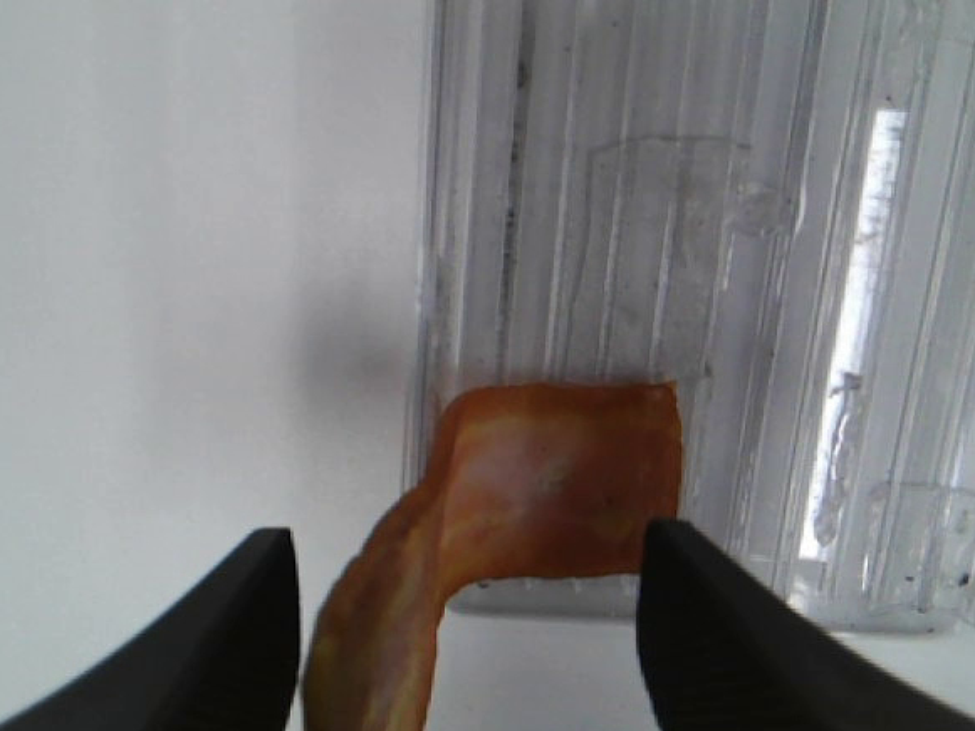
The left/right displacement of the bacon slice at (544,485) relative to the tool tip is 2 centimetres to the right.
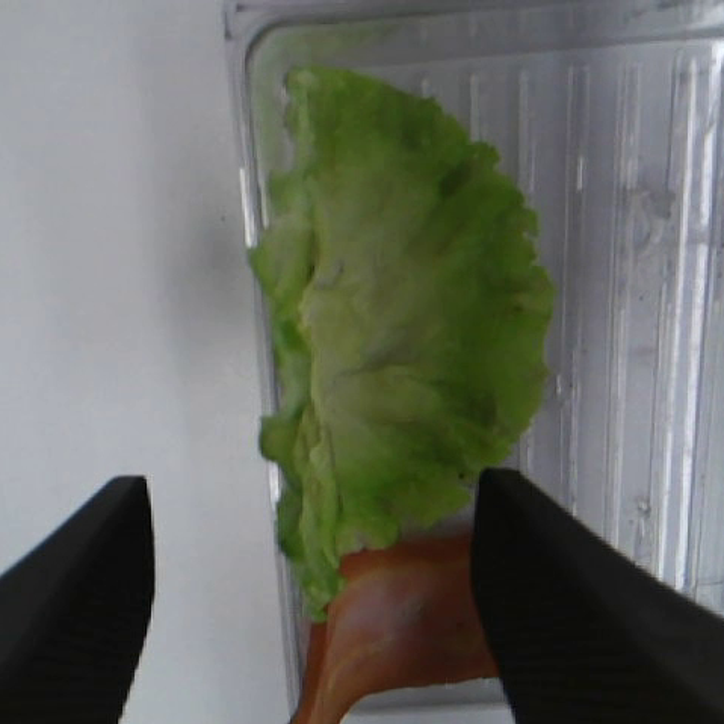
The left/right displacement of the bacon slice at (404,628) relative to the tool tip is 3 centimetres to the right.
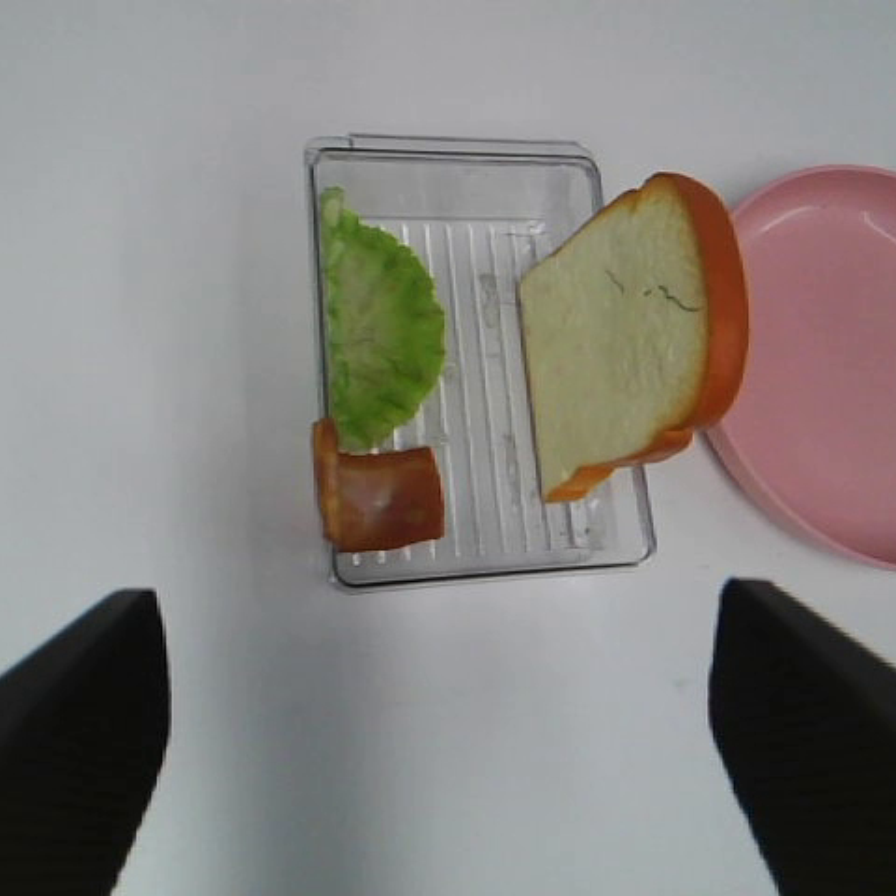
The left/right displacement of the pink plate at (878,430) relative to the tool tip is 23 centimetres to the right.
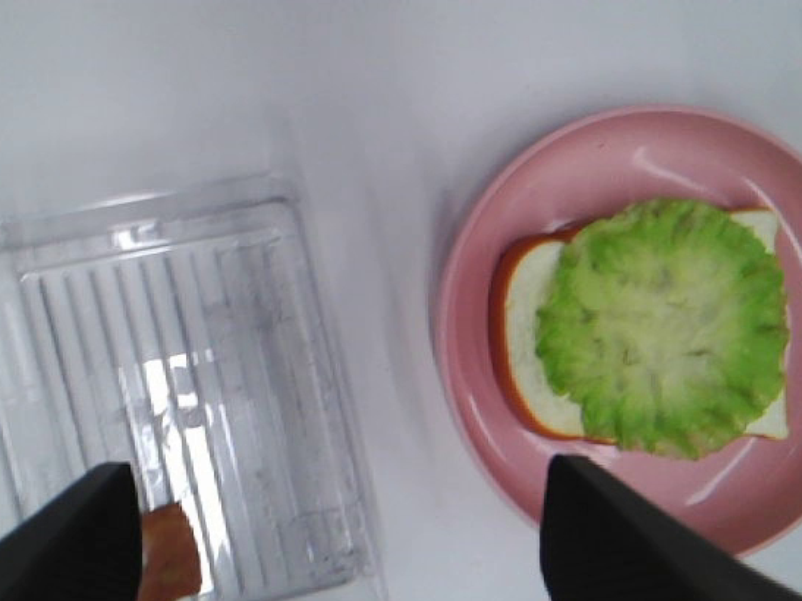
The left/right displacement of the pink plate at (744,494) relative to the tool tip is 20 centimetres to the right.
